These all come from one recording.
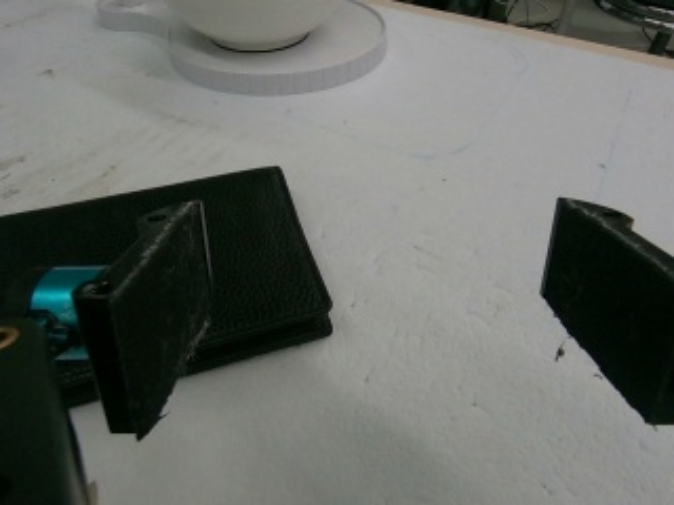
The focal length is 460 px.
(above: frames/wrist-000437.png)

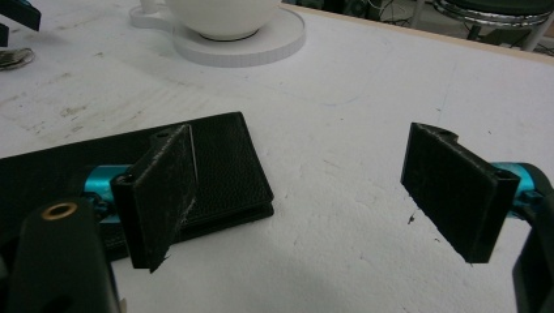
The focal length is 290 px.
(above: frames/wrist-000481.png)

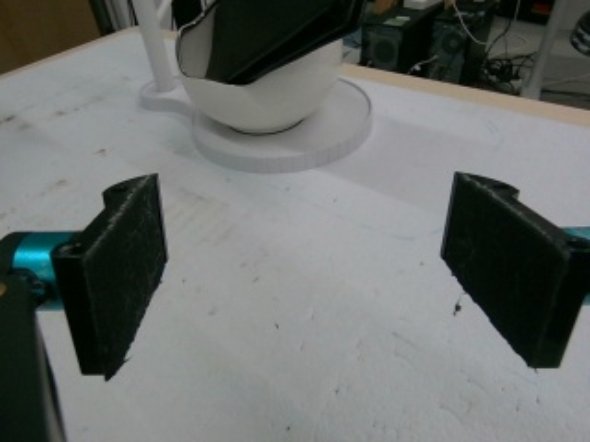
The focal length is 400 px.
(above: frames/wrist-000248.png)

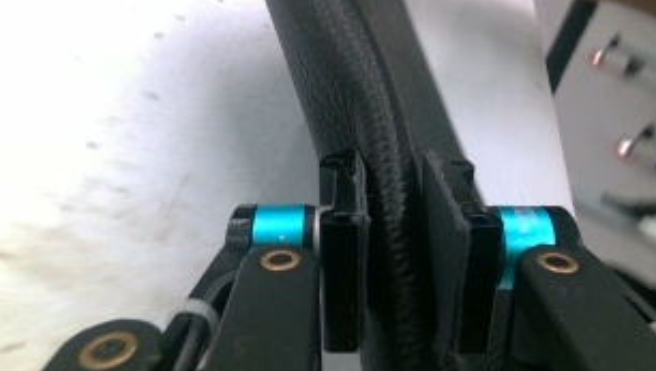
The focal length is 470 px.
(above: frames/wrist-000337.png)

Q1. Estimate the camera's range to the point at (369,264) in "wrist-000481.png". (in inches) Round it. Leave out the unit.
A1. 6

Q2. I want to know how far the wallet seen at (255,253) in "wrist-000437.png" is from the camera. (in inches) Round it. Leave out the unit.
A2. 7

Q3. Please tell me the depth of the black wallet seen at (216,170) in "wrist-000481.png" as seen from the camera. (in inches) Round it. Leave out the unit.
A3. 7

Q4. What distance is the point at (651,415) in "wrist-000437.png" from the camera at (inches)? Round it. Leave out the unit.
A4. 3

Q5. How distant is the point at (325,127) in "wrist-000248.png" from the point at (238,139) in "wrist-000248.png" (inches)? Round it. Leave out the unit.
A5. 3

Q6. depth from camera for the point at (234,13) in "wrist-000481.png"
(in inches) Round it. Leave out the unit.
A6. 11

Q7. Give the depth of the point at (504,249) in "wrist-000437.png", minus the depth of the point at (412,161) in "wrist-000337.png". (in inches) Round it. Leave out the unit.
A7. 4

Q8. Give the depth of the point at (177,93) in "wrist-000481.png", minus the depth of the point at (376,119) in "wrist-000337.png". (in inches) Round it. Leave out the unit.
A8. 6

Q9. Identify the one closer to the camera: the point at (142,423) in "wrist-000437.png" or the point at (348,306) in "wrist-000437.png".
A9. point at (142,423) in "wrist-000437.png"

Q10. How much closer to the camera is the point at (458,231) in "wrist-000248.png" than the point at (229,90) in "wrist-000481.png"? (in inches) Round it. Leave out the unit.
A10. 7

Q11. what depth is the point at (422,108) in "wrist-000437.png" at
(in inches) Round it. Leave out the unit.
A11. 11

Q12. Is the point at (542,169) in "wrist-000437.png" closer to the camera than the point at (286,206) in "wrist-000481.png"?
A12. No

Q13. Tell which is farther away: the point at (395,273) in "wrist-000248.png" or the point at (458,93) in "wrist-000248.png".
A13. point at (458,93) in "wrist-000248.png"

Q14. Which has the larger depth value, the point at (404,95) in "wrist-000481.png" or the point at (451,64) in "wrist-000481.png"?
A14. point at (451,64) in "wrist-000481.png"

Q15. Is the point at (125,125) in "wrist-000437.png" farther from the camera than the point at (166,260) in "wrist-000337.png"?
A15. Yes

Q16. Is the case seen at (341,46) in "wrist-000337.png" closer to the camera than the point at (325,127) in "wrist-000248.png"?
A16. Yes

